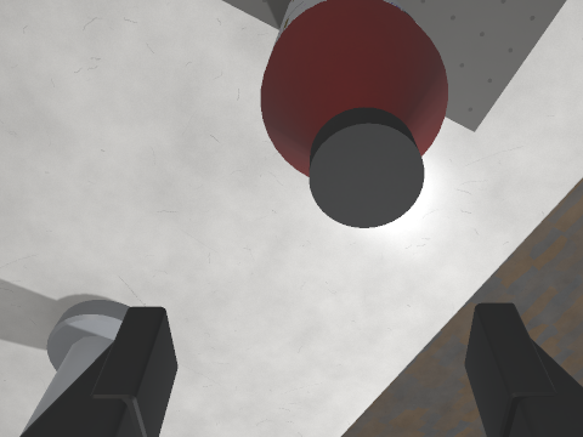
Is pixel [261, 259] found on the right side of the jaws from the camera's view?
no

Would moving the gripper 500 millimetres in its pointing direction leave it still before pixel [101, 63]?
no

In which direction and by how much should the end effector translate sideways to align with the bottle, in mm? Roughly is fine. Just the number. Count right as positive.
+8

The gripper tips — how far from pixel [107, 256], in mm? Roughly is fine. Just the number.
335

Do we move right or left to line up with pixel [101, 63]?
left

